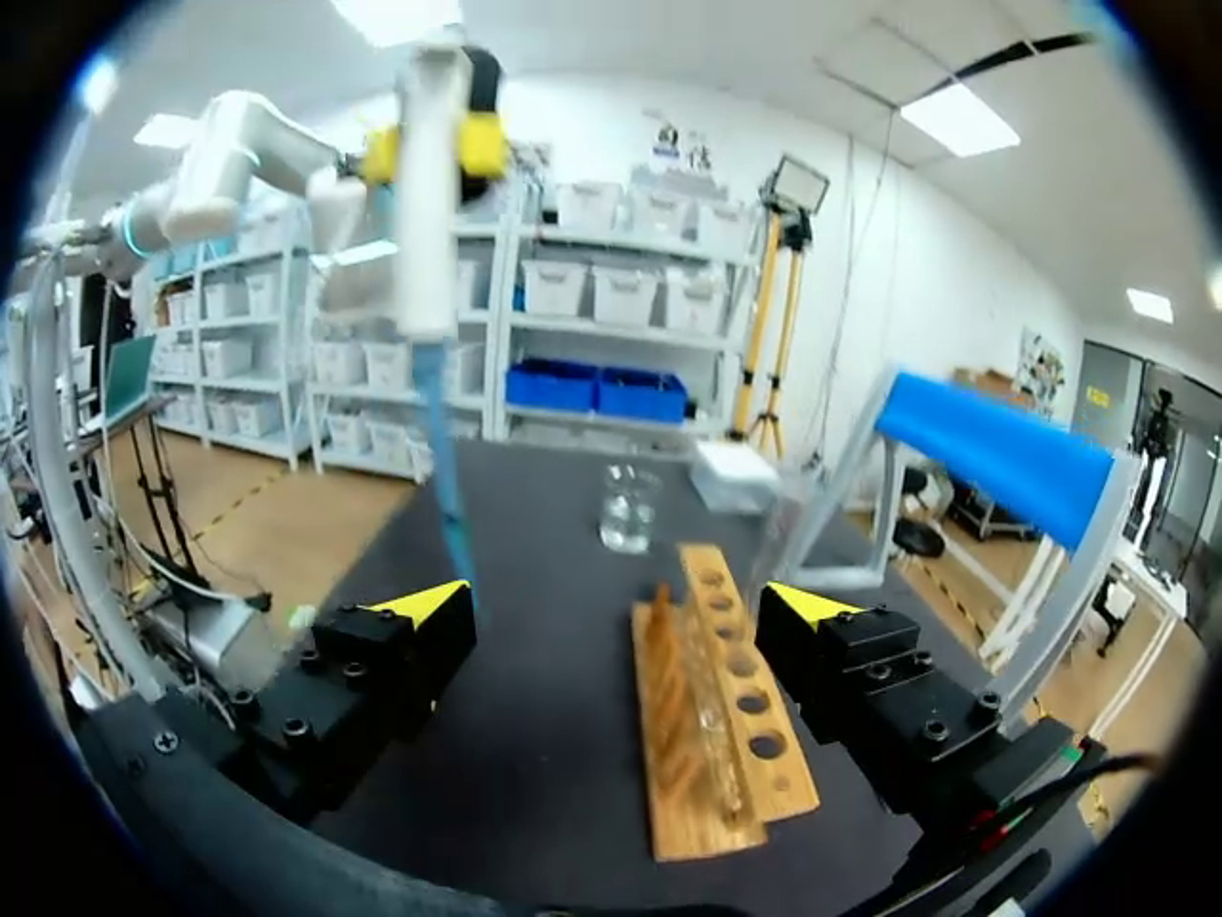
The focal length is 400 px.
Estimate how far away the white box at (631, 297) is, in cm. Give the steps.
Actual size ≈ 24.8 cm
Edge pixels: (596, 294), (653, 299)
Size in pixels = √((653 − 596)² + (299 − 294)²) = 57 px
Depth = focal length × actual size ÷ size in pixels = 400 × 24.8 ÷ 57 = 174.0 cm
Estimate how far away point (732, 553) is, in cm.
48.9
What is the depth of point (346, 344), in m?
1.725
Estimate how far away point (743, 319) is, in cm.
212.8
